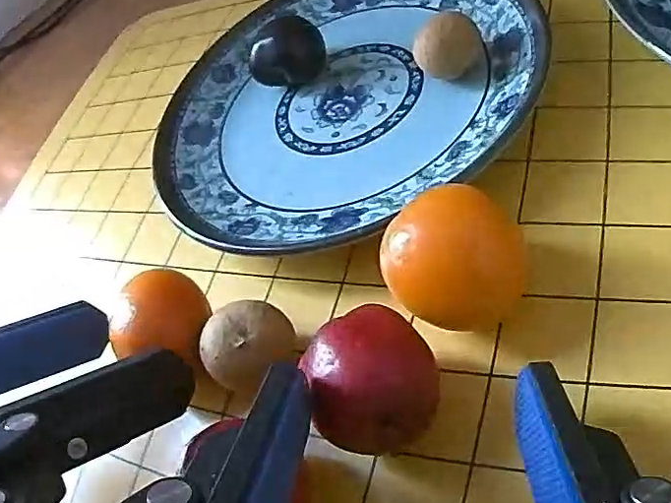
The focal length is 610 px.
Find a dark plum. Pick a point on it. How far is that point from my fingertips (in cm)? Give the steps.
Where the fingertips would meet: at (420, 390), depth ≈ 12.9 cm
Dark plum: at (286, 48), depth ≈ 21.0 cm
Ahead = object depth - fingertip depth = 21.0 - 12.9 = 8.1 cm
Right of the fingertips ≈ -4.8 cm
Down from the fingertips ≈ -10.0 cm
Distance = √(ahead² + right² + down²) = √(8.1² + (-4.8)² + (-10.0)²) = 13.7 cm
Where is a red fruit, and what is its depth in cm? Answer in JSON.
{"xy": [372, 376], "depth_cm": 11.9}
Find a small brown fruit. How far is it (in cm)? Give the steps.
Position in the image: (447, 42)
Opposite edges: (416, 62), (478, 31)
Size in the image = √((478 - 416)² + (62 - 31)²) = 69 px
Real size ≈ 2.3 cm
Depth = focal length · real size / size in the image = 610 · 2.3 / 69 = 20.3 cm
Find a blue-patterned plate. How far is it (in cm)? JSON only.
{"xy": [218, 193], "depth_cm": 20.0}
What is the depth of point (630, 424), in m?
0.125
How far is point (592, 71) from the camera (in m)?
0.190
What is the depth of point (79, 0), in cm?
41.5
